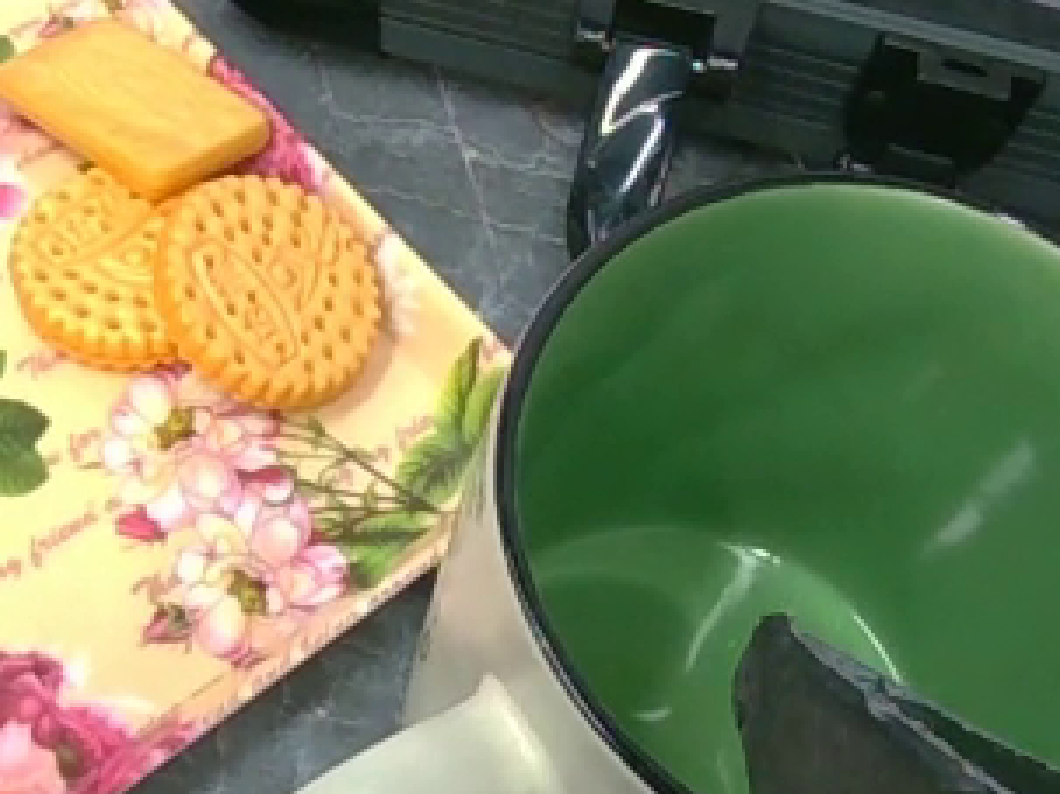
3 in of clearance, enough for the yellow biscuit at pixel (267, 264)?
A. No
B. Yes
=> B
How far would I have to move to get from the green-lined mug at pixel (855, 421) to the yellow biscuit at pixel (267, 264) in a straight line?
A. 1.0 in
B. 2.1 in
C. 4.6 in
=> C
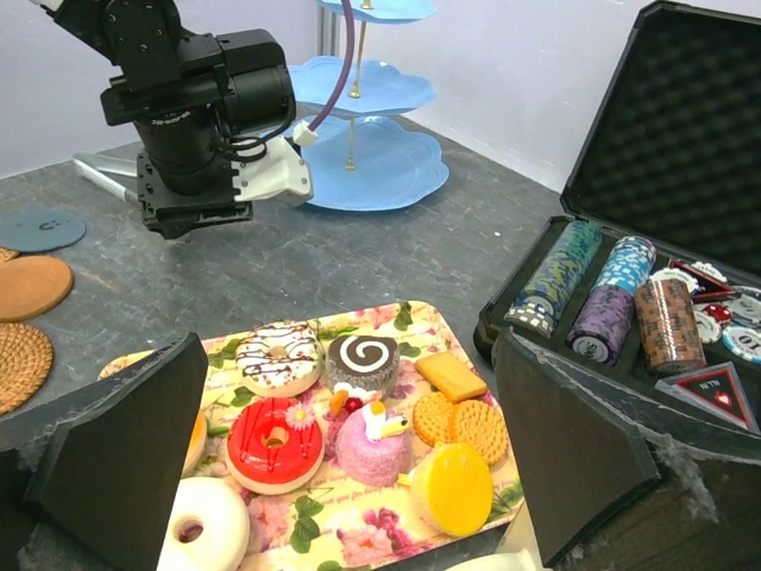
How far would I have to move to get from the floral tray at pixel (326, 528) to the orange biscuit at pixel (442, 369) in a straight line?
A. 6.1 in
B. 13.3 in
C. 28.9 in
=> A
